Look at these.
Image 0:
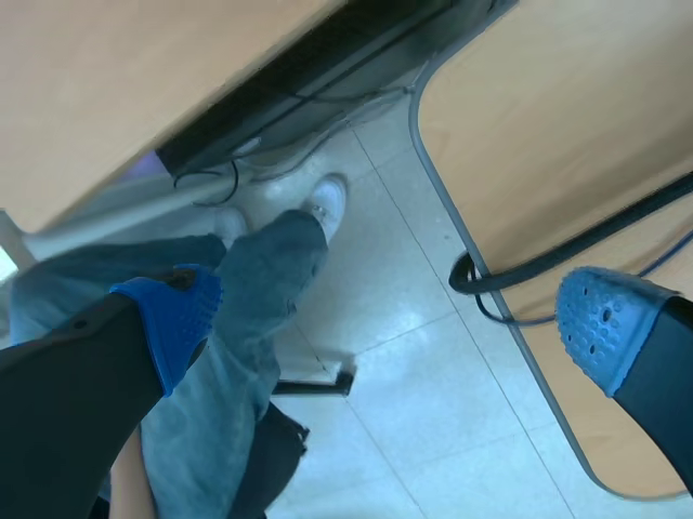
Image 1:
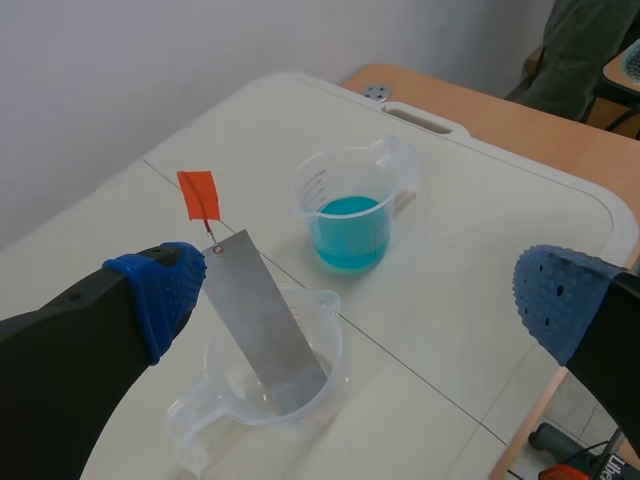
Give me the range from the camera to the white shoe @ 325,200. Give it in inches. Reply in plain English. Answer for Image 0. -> 43.4 in or so.
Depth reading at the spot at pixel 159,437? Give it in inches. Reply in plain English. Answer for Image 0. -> That's 28.6 in.
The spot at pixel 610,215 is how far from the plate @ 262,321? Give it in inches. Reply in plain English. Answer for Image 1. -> Around 13.2 in, point to point.
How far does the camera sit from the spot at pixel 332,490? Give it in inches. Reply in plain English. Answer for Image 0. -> Around 60.1 in.
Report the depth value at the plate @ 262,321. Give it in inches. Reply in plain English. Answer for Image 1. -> About 11.2 in from the camera.
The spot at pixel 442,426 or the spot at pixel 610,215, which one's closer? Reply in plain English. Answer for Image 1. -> The spot at pixel 442,426.
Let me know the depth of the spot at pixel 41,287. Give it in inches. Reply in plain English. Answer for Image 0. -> Its depth is about 31.4 in.
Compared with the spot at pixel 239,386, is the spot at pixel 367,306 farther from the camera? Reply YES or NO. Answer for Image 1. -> YES
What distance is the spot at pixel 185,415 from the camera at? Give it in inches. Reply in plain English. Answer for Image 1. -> Depth: 9.9 in.
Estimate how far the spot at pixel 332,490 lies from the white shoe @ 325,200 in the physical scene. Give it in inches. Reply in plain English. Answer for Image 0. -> The distance is about 42.0 in.
